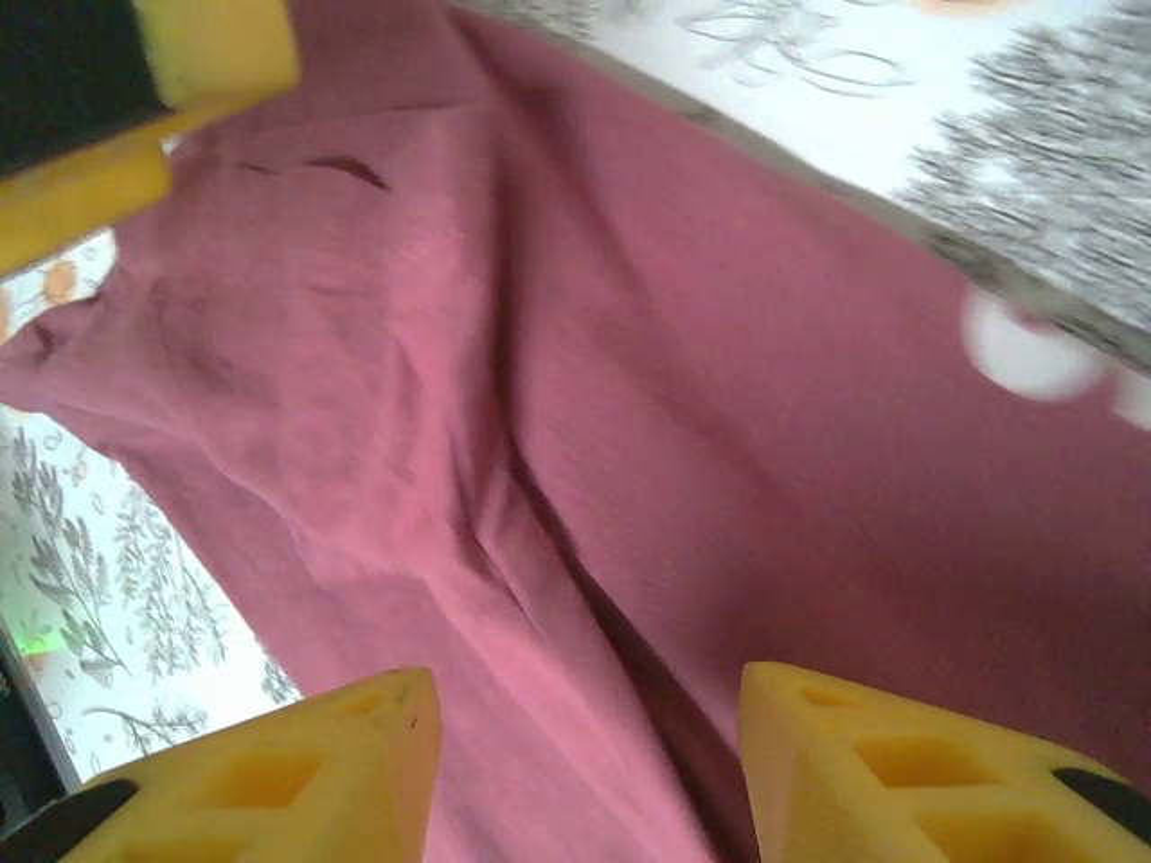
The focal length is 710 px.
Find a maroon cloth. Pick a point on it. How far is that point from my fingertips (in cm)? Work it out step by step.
Where the fingertips would meet: at (589, 698), depth ~ 9.3 cm
Maroon cloth: at (513, 391), depth ~ 13.7 cm
Forward = object depth - fingertip depth = 13.7 - 9.3 = 4.4 cm
Right of the fingertips ~ -1.4 cm
Down from the fingertips ~ -4.3 cm
Straight-line distance = sqrt(forward**2 + right**2 + down**2) = sqrt(4.4**2 + (-1.4)**2 + (-4.3)**2) = 6.3 cm
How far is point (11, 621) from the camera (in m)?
0.26
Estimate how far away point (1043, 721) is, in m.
0.10
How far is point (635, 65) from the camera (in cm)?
15.5
